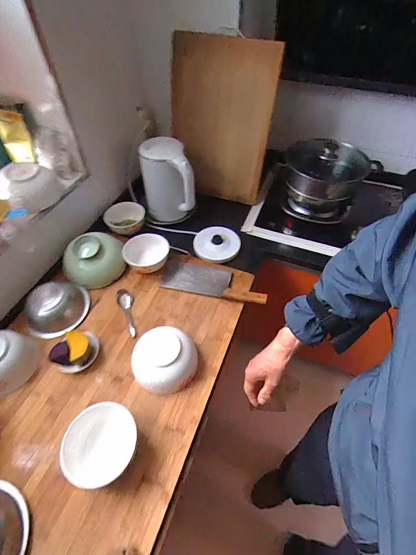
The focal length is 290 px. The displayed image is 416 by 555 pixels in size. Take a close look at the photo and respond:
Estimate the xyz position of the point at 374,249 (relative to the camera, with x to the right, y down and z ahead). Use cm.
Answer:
(22.0, -3.7, 38.6)

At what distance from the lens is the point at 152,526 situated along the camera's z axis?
0.502 m

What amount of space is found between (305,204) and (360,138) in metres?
0.369

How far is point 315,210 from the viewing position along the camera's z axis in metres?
1.007

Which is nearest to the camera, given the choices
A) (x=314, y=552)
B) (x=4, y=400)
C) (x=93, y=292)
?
(x=4, y=400)

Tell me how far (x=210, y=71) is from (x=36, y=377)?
947mm

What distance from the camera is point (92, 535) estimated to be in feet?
1.612

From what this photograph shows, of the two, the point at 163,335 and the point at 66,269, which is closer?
the point at 163,335

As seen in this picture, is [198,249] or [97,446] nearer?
[97,446]

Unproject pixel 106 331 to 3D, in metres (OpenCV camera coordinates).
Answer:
(-0.255, 0.137, 0.737)

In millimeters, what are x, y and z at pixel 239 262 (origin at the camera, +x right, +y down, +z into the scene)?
(102, -49, 953)

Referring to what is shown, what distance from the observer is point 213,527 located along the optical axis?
111.5 centimetres

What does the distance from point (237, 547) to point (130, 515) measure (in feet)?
2.829

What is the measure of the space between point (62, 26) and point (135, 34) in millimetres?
287

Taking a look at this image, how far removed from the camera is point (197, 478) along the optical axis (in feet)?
3.853

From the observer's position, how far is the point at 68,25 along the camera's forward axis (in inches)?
37.18

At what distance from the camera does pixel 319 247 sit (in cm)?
92.4

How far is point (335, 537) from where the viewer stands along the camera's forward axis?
102.1 cm

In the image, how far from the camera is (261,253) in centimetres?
93.2

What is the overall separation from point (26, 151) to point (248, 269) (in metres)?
0.744

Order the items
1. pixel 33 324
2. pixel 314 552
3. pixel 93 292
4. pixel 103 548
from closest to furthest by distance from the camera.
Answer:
1. pixel 103 548
2. pixel 33 324
3. pixel 93 292
4. pixel 314 552

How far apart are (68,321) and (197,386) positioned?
359 millimetres

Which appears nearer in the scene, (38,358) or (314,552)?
(38,358)
